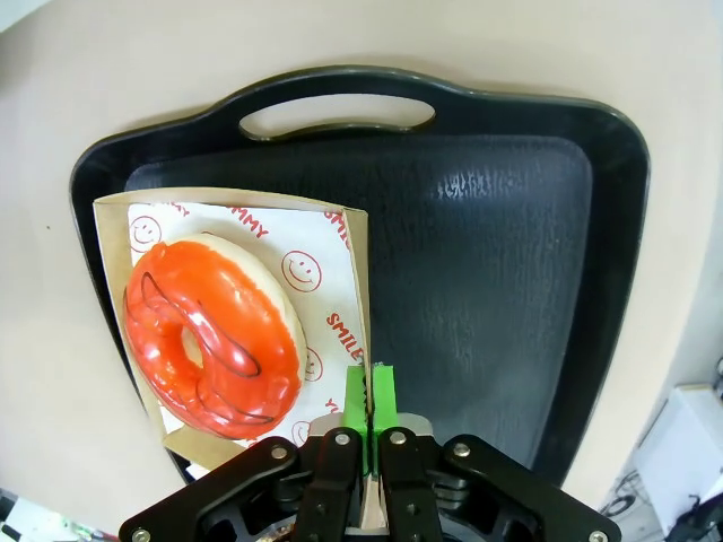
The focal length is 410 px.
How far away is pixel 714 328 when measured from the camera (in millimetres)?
1200

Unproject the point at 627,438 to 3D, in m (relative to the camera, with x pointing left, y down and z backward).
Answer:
(-0.219, 0.131, -0.272)

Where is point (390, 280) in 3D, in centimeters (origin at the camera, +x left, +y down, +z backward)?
(-1.4, 0.0, -21.1)

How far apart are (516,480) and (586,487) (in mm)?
314

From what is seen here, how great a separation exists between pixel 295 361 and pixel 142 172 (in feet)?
0.446

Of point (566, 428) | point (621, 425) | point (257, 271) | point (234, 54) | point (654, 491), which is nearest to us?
point (257, 271)

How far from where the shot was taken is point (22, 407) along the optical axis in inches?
12.19

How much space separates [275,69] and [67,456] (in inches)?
17.46

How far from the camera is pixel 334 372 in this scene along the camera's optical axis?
6.24 inches

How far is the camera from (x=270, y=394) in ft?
0.459

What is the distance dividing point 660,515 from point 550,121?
6.495 ft

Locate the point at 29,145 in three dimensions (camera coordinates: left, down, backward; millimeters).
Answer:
(212, -86, -188)

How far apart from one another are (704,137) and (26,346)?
1.684 feet

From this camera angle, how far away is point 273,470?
0.296 ft

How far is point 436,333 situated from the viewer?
0.736 ft

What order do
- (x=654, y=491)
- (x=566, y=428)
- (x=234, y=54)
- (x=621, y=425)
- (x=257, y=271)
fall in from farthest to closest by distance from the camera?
1. (x=654, y=491)
2. (x=621, y=425)
3. (x=566, y=428)
4. (x=234, y=54)
5. (x=257, y=271)

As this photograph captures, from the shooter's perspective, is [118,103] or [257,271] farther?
[118,103]

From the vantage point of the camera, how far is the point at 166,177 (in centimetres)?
19.3

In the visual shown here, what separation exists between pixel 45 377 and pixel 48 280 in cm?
11.4

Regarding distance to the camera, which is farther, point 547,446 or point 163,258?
point 547,446

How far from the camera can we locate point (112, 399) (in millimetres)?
280

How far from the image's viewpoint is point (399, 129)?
17.5cm

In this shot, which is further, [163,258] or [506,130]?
[506,130]
